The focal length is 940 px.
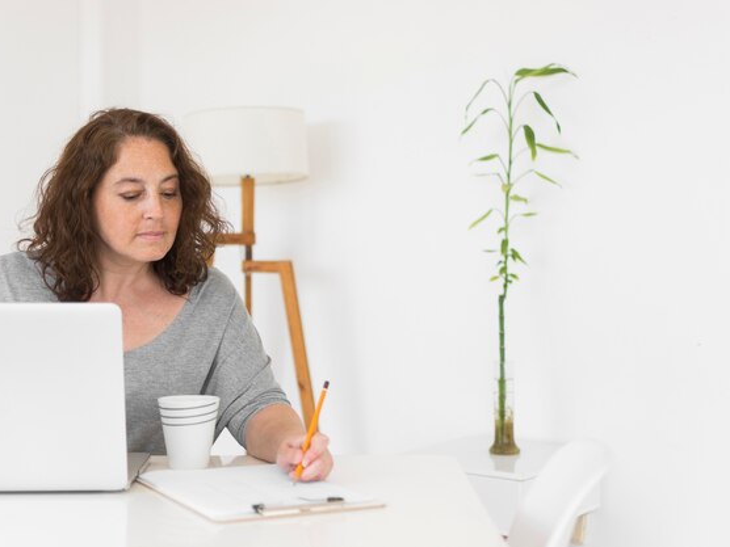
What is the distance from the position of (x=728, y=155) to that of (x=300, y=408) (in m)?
1.79

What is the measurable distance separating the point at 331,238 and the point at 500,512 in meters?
1.29

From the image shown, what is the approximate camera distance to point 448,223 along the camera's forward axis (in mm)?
3001

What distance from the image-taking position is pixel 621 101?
261cm

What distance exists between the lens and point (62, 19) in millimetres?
3699

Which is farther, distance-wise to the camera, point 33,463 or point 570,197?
point 570,197

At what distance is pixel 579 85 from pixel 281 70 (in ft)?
4.12

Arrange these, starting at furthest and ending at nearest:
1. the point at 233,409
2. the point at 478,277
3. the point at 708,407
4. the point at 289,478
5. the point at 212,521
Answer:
the point at 478,277, the point at 708,407, the point at 233,409, the point at 289,478, the point at 212,521

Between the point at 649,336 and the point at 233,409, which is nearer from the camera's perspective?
the point at 233,409

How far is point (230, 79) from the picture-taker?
368cm

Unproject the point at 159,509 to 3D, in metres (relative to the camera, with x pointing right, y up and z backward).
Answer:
(-0.24, -0.28, -1.10)

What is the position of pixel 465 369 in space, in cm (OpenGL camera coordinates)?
(32, -30, -297)

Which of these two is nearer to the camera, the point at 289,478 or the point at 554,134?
the point at 289,478

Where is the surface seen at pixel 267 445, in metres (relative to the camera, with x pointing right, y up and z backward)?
(-0.15, -0.27, -1.46)

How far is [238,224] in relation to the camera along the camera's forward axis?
3759 mm

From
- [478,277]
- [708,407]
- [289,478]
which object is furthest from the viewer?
[478,277]

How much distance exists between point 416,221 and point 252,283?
2.89 ft

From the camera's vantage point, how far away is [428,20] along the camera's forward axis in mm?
3041

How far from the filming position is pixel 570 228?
2.71 m

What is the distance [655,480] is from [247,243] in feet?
5.04

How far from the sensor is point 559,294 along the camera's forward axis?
2.74 m

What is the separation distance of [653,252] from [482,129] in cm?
66

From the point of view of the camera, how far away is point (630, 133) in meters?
2.60
